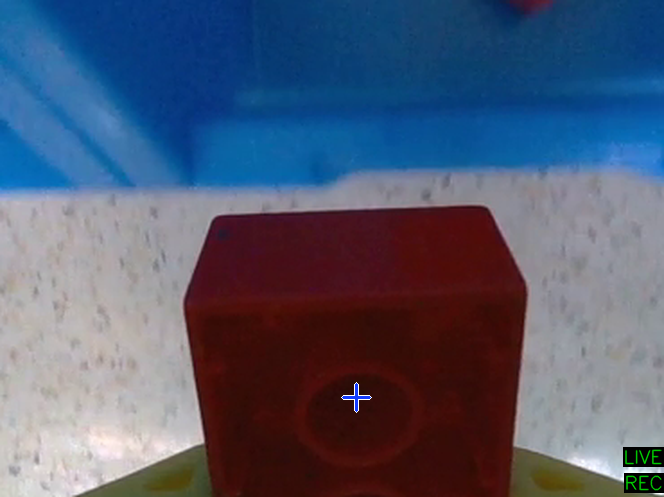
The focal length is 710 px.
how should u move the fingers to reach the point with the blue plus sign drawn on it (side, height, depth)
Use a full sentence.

The arm brings its fingertips to the point with the blue plus sign drawn on it by translating the gripper 0.0in left, 1.0in up and 0.6in back.

